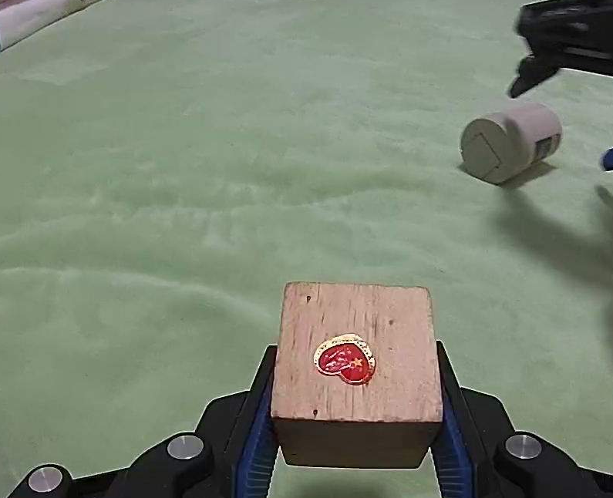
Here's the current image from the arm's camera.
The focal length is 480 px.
Q1. Which one's further back, the square wooden block @ (359, 373) or the pale grey plastic cylindrical bottle @ (511, 141)? Answer in a sentence.
A1. As for the square wooden block @ (359, 373) and the pale grey plastic cylindrical bottle @ (511, 141), the farther away is the pale grey plastic cylindrical bottle.

Q2. distance from camera to the spot at (422, 149)? Answer in a sentence.
A2. Seen from the camera, the spot at (422, 149) lies at a depth of 0.356 m.

Q3. i need the depth for the green plush bed cover @ (215, 175)
Answer in a sentence.
A3. The green plush bed cover @ (215, 175) appears at a camera distance of 0.338 m.

